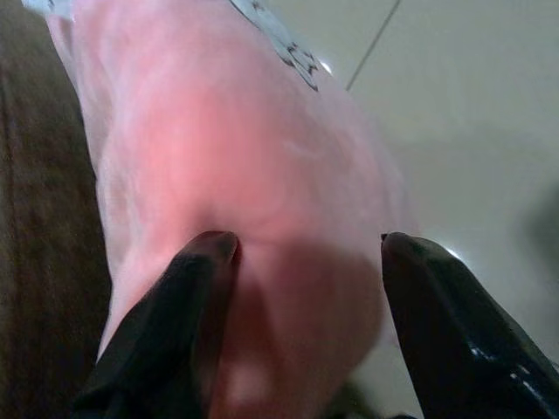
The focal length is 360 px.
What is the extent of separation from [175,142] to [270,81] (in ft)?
0.140

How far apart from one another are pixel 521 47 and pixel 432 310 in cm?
43.1

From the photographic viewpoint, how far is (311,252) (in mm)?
112

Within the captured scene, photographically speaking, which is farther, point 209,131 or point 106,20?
point 106,20

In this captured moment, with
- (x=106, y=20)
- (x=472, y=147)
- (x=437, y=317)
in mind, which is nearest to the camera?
(x=437, y=317)

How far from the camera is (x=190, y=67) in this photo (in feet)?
0.408

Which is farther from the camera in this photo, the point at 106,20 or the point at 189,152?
the point at 106,20

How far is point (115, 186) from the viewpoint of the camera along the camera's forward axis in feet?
0.455

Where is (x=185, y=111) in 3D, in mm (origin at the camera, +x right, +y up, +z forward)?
(-31, 32, 116)

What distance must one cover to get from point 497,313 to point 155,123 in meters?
0.110

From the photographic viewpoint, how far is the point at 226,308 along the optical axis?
0.095 metres

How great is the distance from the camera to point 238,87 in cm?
12.0

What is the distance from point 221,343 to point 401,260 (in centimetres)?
4.9

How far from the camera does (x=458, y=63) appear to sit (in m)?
0.401

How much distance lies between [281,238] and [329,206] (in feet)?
0.093

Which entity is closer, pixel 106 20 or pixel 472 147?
pixel 106 20

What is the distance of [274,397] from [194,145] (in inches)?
3.03

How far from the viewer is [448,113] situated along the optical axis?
0.394 meters

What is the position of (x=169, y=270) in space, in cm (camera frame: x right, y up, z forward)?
(-2.5, -1.3, 7.8)

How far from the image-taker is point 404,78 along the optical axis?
419 mm

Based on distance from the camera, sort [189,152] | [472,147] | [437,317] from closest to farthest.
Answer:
[437,317] < [189,152] < [472,147]

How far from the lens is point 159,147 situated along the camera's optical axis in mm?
115

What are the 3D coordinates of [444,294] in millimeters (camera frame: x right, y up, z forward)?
(31, -17, 69)
